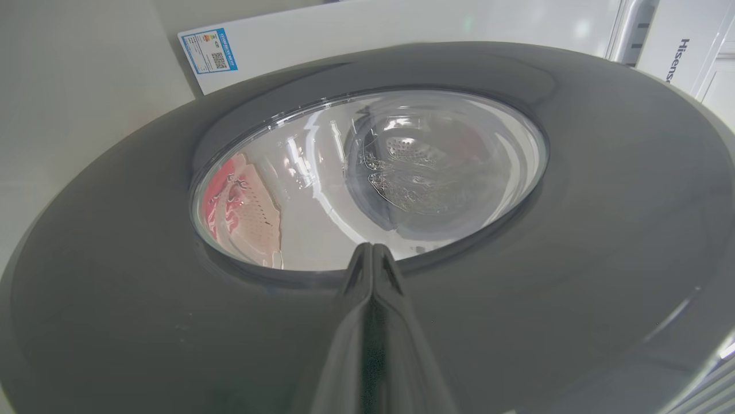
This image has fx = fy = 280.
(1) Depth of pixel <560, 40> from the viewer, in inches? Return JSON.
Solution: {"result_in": 14.0}
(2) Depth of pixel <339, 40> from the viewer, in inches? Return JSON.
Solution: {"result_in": 15.9}
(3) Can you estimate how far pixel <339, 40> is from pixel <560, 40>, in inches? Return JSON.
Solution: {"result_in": 11.7}
